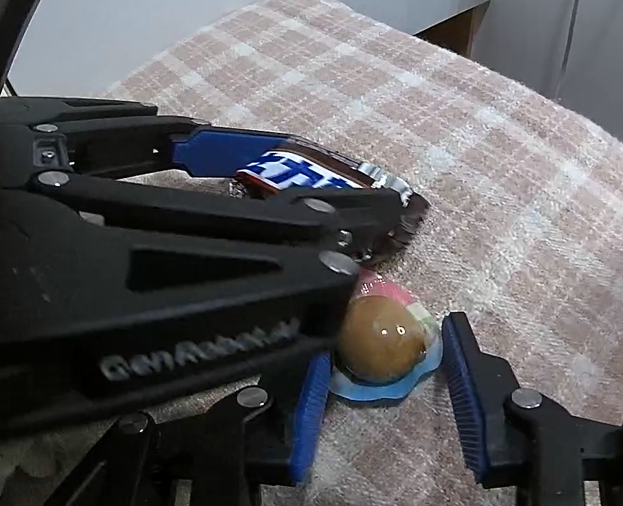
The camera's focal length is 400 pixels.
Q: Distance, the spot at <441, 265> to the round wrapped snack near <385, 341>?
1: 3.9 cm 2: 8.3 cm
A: 1
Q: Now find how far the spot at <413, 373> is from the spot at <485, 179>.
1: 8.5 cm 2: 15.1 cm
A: 1
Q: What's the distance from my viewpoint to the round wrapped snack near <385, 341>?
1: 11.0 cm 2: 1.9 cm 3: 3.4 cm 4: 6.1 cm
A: 1
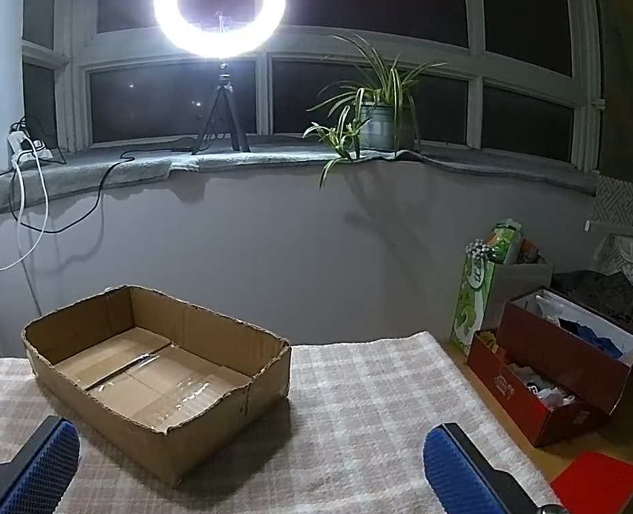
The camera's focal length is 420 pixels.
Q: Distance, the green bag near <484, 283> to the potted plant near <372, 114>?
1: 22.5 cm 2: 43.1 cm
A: 2
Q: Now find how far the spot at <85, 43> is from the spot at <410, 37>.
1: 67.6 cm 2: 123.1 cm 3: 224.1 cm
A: 2
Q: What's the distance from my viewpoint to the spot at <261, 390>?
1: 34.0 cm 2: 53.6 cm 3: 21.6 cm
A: 1
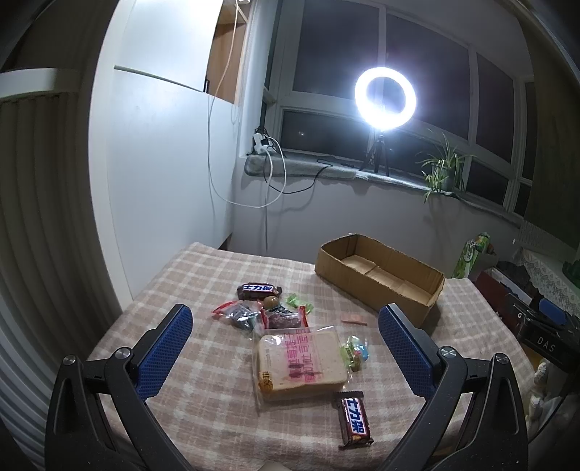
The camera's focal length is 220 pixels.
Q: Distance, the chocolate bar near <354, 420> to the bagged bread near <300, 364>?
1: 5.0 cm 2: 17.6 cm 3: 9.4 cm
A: 3
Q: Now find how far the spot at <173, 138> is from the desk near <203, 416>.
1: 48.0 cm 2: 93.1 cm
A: 1
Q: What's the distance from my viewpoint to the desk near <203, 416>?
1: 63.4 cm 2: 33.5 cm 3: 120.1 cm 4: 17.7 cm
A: 4
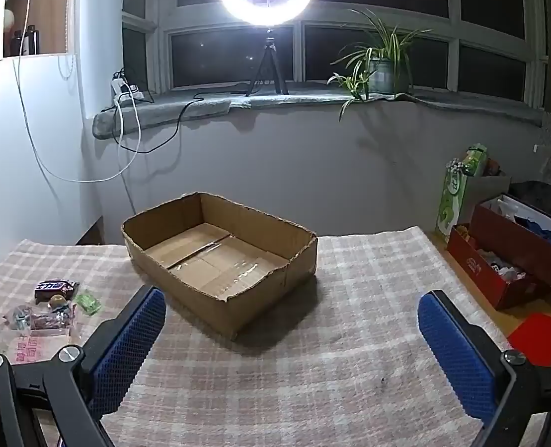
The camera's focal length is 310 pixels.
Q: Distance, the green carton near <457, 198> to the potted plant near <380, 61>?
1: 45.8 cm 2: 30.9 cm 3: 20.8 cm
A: 1
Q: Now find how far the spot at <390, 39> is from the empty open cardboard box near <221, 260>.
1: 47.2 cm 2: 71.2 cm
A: 2
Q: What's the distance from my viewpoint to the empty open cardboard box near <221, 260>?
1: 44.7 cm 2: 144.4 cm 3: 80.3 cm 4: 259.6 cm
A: 1
